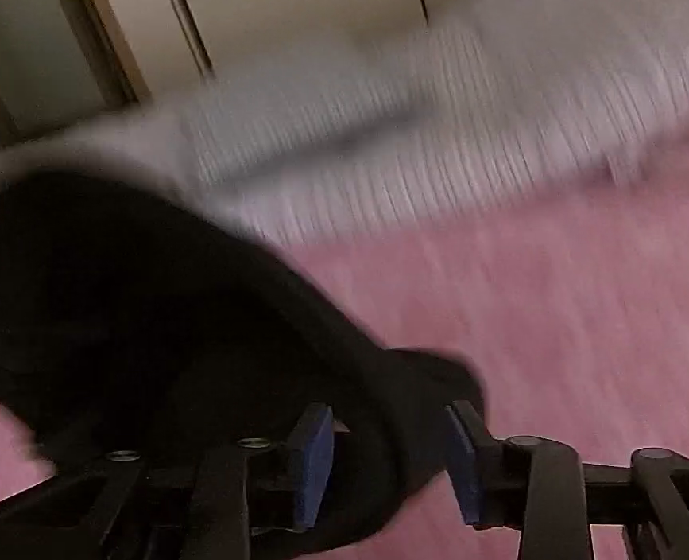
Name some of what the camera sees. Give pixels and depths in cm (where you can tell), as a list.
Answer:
- black garment (129,294)
- pink bedspread (662,327): 59.4 cm
- striped grey-white duvet (541,97): 77.8 cm

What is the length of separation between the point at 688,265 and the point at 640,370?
174mm

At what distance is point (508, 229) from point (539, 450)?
0.726 metres

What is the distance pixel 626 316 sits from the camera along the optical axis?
62.3 cm

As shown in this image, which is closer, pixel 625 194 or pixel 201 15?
pixel 625 194

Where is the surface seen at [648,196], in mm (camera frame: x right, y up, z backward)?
(423, 118, -750)

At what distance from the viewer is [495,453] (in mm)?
98

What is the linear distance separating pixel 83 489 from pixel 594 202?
80.6cm

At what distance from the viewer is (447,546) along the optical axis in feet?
1.624

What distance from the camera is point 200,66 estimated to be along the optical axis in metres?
2.144

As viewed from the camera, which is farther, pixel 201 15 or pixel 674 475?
pixel 201 15

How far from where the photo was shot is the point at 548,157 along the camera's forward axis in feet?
2.407

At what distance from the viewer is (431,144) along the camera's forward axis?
0.805 meters

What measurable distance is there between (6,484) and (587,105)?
948 mm

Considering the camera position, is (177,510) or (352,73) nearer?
(177,510)

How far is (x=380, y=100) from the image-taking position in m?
0.865

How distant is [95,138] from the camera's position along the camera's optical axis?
1349 mm

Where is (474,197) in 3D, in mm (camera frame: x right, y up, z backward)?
(173, 111, -781)
